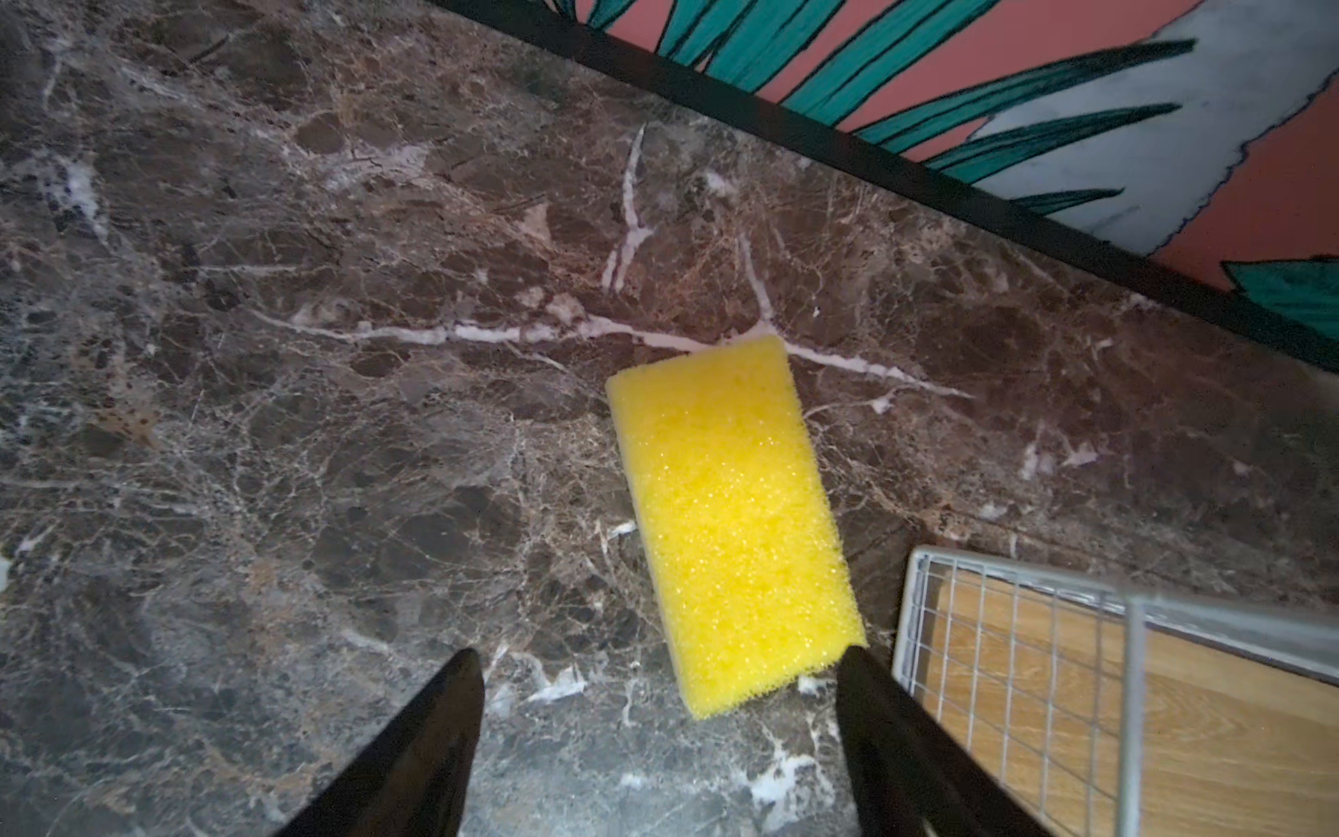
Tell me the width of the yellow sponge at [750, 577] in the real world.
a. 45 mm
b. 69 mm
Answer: b
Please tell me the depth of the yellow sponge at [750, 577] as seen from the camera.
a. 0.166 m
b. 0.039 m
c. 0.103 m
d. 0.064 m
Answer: a
